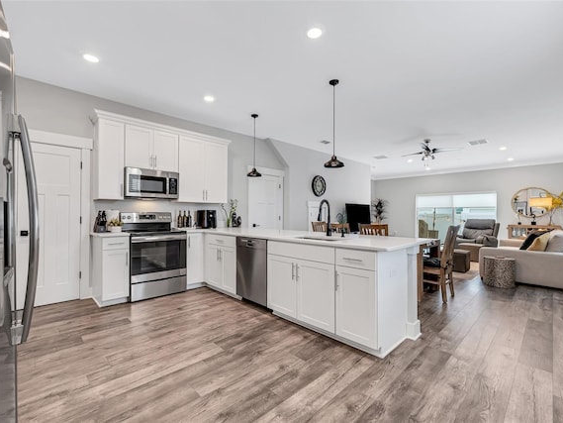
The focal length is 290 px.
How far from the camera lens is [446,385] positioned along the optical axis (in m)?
1.97

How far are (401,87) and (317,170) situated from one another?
3.52 metres

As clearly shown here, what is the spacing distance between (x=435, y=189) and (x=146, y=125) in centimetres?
924

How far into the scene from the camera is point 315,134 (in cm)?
562

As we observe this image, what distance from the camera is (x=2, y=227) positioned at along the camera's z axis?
0.70 meters

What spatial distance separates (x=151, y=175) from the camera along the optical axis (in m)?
4.00

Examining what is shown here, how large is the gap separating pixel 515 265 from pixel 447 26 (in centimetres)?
402

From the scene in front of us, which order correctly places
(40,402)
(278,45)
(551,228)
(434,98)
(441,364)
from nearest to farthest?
1. (40,402)
2. (441,364)
3. (278,45)
4. (434,98)
5. (551,228)

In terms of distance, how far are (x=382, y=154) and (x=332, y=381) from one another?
625 centimetres

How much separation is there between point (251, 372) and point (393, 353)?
1163mm

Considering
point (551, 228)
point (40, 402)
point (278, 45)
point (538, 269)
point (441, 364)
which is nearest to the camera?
point (40, 402)

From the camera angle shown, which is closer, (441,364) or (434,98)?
(441,364)

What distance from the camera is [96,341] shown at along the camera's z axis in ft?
8.34

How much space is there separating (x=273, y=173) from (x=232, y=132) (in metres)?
1.24

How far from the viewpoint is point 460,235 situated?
8.59m

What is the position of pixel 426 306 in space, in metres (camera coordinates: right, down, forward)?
(1.75, 1.15, 3.60)

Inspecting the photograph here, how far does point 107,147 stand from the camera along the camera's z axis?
3657mm

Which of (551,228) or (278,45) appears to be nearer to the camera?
(278,45)

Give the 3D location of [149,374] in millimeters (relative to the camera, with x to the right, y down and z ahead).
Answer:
(-933, 1153, 2050)

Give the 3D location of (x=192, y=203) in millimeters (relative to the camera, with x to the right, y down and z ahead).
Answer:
(-1469, -131, 4783)

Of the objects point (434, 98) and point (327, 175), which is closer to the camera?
point (434, 98)

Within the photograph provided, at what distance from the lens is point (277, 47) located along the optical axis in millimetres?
2705

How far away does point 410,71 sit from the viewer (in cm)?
318
